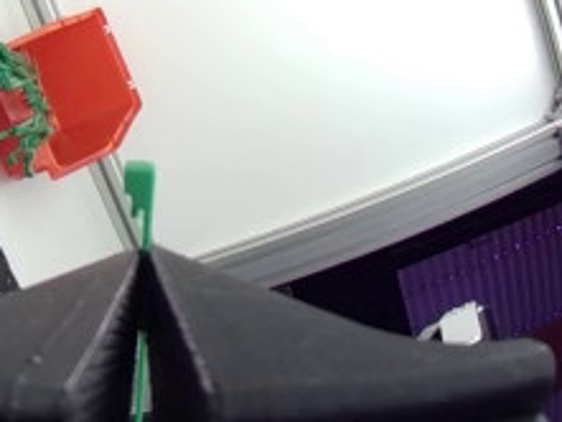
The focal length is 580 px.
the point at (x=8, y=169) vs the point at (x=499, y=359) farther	the point at (x=8, y=169)
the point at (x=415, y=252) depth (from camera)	277 cm
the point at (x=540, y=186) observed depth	281 cm
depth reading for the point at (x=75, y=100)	70 cm
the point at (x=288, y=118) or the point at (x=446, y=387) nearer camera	the point at (x=446, y=387)
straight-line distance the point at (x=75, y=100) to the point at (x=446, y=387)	72 cm
